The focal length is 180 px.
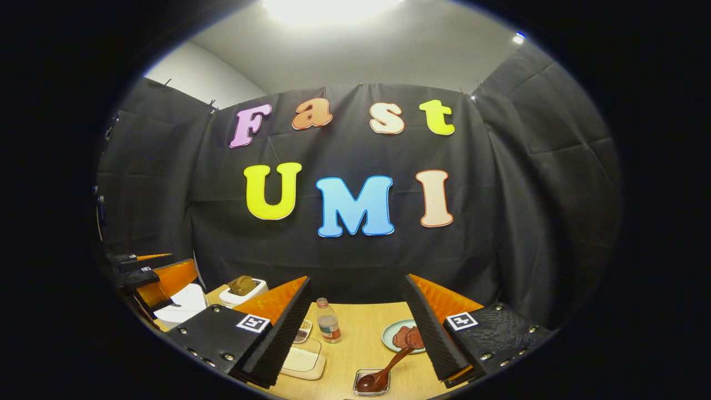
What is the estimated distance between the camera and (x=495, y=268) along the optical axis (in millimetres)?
693

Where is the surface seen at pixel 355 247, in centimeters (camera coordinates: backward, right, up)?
(-81.7, -0.8, -23.5)

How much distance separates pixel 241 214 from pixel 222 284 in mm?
508

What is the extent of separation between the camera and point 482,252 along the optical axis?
741 mm

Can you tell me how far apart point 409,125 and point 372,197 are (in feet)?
1.693

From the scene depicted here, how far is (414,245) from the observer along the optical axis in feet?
2.613

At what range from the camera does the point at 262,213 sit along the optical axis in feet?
2.713

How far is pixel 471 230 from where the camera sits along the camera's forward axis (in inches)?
30.53

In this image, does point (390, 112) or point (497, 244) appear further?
point (390, 112)

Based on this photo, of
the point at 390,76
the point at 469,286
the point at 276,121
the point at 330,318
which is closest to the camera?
the point at 330,318

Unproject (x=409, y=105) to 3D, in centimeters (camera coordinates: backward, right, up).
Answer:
(-91.8, 32.5, 68.5)

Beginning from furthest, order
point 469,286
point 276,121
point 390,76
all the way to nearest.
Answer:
point 390,76 > point 276,121 > point 469,286

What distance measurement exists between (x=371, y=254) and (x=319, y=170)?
525mm

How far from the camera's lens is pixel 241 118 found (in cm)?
84.5

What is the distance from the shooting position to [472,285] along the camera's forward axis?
2.339ft

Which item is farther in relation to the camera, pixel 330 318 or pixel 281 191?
pixel 281 191

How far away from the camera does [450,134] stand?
2.860 ft

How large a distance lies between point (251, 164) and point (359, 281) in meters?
0.908

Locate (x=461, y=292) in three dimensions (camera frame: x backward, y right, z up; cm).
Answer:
(-71.8, 55.6, -53.7)

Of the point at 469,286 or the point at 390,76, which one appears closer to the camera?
the point at 469,286

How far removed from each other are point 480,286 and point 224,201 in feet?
4.927

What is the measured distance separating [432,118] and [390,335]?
122.5cm

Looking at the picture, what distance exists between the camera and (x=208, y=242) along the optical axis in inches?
28.73
